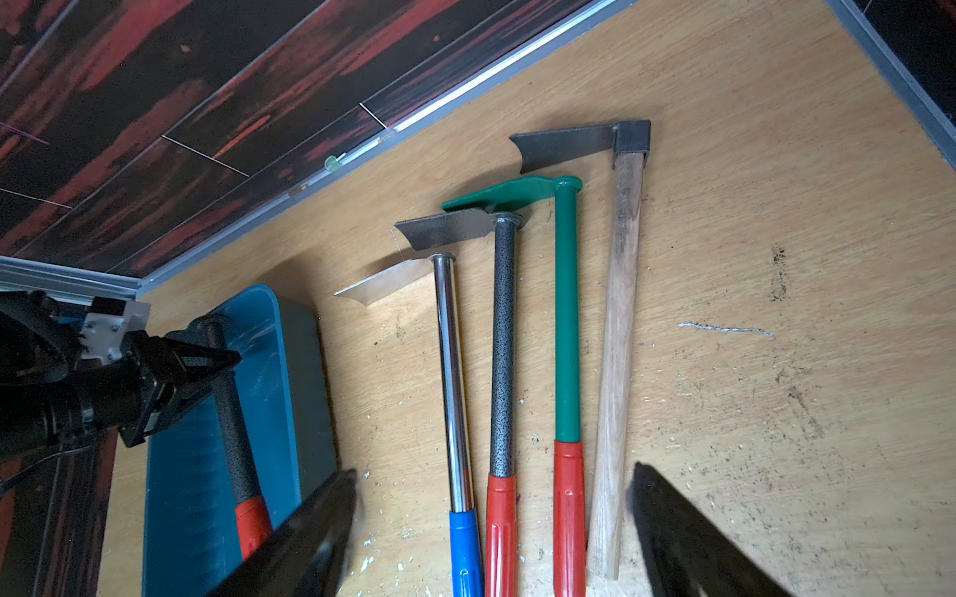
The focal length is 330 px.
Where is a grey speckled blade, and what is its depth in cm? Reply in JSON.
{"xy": [466, 225], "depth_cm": 35.2}
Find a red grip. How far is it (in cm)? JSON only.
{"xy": [569, 458], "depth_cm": 27.8}
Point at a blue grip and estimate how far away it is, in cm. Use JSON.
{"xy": [466, 546], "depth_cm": 29.8}
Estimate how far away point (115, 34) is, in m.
0.32
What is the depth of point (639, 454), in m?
0.28
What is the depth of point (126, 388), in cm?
30.5
